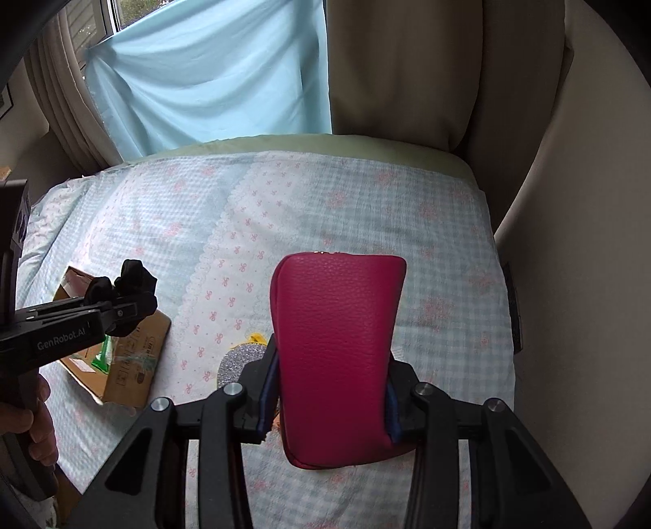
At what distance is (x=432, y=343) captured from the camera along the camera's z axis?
1.004 feet

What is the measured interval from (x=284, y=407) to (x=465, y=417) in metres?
0.069

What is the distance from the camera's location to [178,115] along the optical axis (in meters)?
0.768

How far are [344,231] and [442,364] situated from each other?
0.845 feet

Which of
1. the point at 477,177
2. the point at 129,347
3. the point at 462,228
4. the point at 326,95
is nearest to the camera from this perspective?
the point at 129,347

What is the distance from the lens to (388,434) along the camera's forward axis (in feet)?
0.258

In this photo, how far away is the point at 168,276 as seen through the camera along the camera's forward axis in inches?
15.95

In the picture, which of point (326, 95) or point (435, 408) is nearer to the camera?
point (435, 408)

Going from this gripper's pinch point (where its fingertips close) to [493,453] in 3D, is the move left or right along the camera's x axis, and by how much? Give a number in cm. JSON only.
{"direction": "right", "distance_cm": 4.7}

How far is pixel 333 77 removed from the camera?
0.478m

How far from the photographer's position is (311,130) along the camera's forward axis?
807 mm

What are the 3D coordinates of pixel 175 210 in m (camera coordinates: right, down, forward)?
(-0.355, -0.161, 0.496)

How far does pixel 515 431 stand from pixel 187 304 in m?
0.437

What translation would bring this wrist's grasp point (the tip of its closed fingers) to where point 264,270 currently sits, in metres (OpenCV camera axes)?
(-0.098, -0.049, 0.260)

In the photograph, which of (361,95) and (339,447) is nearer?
(339,447)

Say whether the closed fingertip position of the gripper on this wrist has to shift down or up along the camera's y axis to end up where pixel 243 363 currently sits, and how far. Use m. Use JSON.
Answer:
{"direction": "down", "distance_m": 0.073}

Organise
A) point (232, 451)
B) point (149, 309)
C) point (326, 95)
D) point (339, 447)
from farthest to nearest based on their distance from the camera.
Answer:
point (326, 95)
point (149, 309)
point (339, 447)
point (232, 451)

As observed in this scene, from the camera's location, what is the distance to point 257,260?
401mm

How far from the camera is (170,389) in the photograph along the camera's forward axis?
0.302 meters

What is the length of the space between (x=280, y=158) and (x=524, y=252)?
2.107ft

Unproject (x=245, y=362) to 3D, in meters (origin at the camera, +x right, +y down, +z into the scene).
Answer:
(-0.104, 0.108, 0.301)

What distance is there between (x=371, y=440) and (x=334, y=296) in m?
0.061

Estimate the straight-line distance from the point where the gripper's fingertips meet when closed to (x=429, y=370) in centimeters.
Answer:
22.3

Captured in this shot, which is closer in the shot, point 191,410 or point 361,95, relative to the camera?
point 191,410

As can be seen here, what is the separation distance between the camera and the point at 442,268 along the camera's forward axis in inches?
14.16

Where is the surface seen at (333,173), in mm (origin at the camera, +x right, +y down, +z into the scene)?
(15, -221, 491)

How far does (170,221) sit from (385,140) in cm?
56.7
